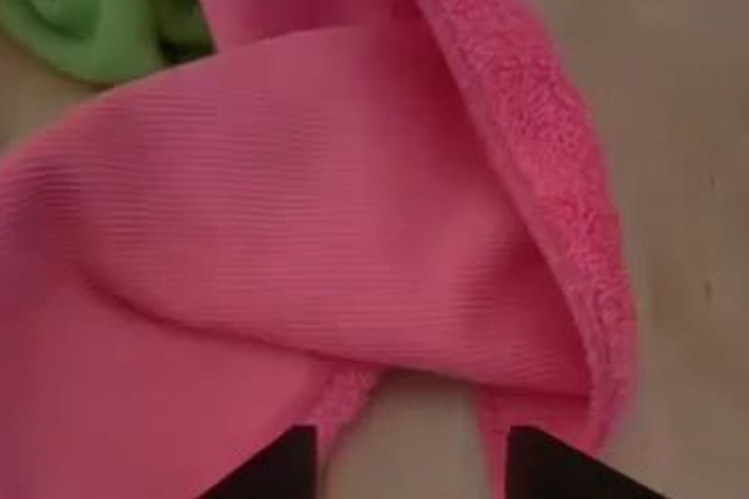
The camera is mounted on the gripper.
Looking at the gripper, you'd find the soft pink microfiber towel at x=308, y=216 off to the left in this shot.
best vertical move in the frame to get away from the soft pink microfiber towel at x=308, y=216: down
